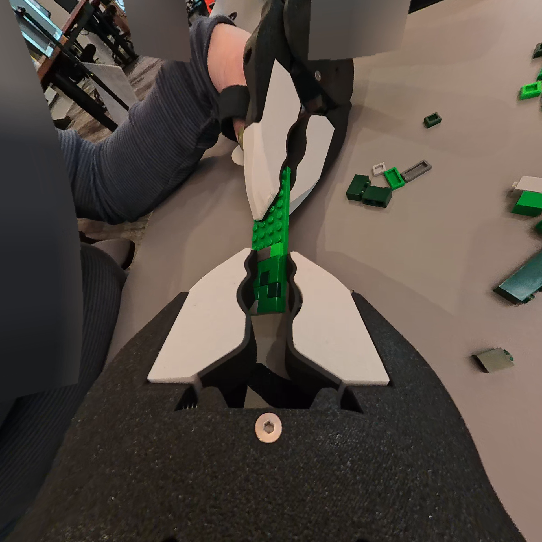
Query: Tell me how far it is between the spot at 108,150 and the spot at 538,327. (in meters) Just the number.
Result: 0.380
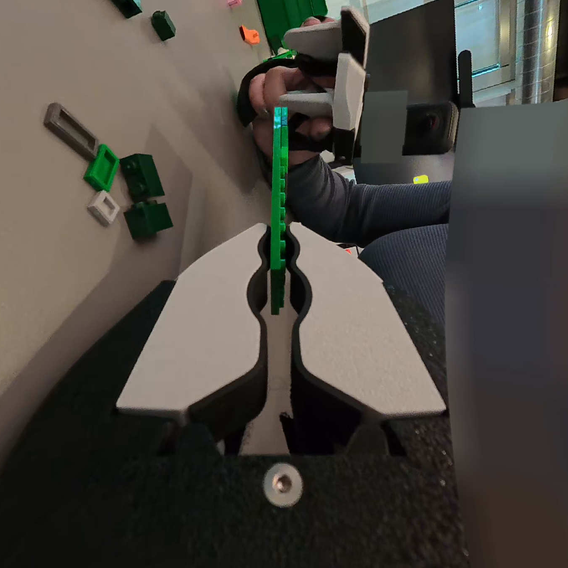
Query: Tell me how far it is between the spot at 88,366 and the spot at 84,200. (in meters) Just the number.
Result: 0.052
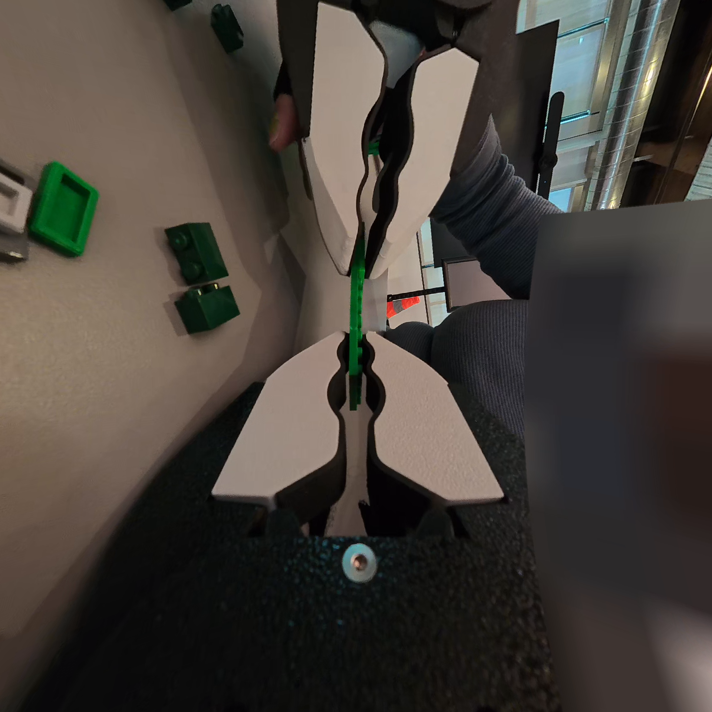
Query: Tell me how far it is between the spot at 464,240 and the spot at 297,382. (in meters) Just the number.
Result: 0.377
